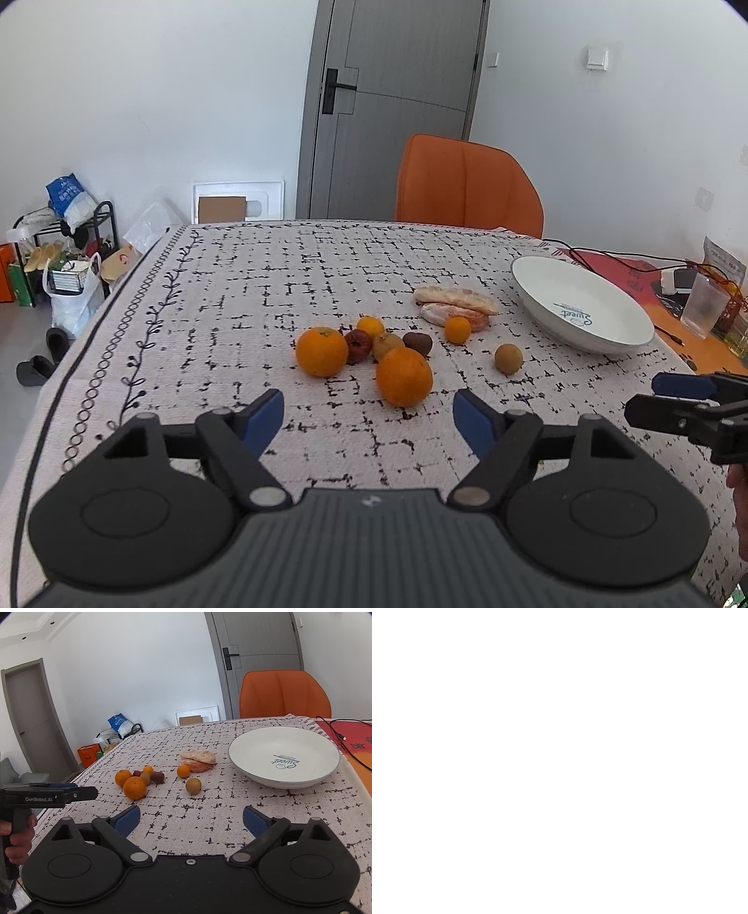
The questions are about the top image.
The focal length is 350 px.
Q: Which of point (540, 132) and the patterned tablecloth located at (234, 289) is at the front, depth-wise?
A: patterned tablecloth located at (234, 289)
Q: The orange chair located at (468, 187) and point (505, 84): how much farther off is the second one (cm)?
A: 42.4
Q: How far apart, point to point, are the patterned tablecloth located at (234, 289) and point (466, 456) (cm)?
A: 27.2
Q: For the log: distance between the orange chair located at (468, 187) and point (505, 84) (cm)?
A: 93.7
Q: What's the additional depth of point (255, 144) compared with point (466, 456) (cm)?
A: 125.7
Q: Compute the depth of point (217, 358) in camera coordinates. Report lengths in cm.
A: 25.1
